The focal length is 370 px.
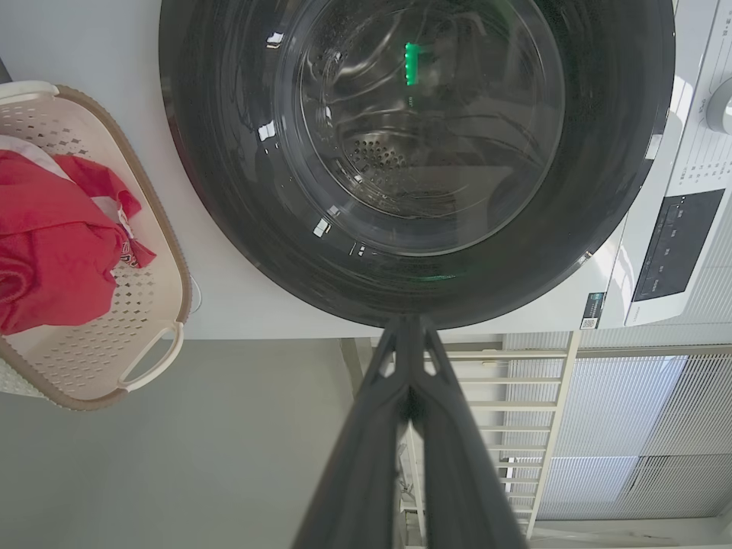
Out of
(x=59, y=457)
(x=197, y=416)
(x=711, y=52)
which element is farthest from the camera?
(x=197, y=416)

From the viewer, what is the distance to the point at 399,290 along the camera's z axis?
510mm

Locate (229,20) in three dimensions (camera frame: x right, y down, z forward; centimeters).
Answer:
(-13.3, -25.0, 38.0)

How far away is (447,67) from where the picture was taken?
0.391m

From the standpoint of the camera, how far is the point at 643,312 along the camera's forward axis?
48.5 centimetres

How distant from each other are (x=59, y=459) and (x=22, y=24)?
52.4 cm

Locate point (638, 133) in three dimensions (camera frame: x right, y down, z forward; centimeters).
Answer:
(26.1, -13.7, 32.4)

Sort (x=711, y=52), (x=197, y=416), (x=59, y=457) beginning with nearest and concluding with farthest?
(x=711, y=52) → (x=59, y=457) → (x=197, y=416)

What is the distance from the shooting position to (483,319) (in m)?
0.486

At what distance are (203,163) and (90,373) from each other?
11.53 inches

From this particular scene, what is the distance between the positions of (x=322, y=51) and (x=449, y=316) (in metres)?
0.347

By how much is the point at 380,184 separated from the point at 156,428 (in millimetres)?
574

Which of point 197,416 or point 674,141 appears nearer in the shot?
point 674,141

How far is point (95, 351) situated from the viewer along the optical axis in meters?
0.499

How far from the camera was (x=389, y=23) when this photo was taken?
37.3cm

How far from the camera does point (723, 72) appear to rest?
324 millimetres

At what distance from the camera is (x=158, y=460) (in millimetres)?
666

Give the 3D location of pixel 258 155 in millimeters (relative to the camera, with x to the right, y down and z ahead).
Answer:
(-123, -138, 446)

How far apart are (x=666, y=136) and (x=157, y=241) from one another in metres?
0.618

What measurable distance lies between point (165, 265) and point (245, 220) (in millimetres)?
150

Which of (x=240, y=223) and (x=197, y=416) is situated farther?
(x=197, y=416)

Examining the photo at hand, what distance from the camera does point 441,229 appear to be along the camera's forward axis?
48.6 centimetres

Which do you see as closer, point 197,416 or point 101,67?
point 101,67
